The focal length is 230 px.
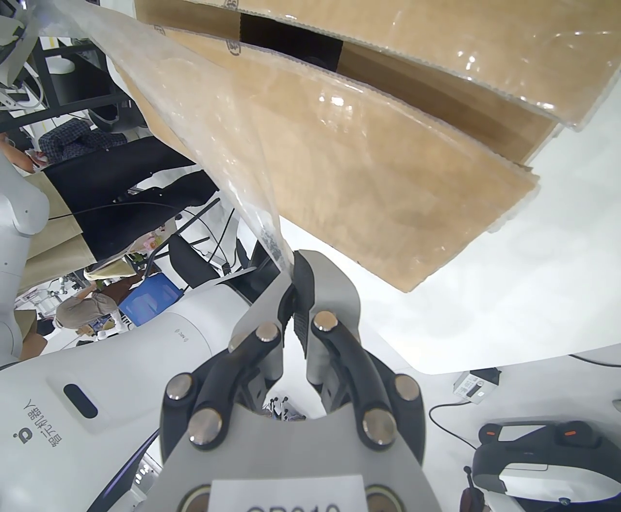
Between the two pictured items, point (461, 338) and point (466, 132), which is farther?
point (461, 338)

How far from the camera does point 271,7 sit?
3.75 inches

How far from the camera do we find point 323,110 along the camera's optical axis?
0.370 feet

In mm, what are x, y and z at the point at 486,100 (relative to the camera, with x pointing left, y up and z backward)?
(-85, 73, -99)

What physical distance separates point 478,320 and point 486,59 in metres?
0.374

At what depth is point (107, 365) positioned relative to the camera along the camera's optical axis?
0.400 meters

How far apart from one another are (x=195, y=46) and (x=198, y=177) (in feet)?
3.647

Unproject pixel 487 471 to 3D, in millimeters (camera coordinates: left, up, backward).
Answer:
(-1018, -1178, -1170)

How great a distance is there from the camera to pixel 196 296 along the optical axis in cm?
60.5

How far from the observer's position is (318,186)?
0.158 metres

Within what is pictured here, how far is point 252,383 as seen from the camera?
2.92 inches

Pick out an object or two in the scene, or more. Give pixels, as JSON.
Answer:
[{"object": "tape", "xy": [233, 160]}]

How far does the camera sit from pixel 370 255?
177 mm

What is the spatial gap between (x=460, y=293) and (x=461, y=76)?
1.091ft

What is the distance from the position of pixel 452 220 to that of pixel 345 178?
0.204 ft

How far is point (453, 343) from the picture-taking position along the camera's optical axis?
0.392 meters

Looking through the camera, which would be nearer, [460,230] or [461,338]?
[460,230]

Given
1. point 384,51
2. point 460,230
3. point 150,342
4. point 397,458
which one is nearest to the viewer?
point 397,458
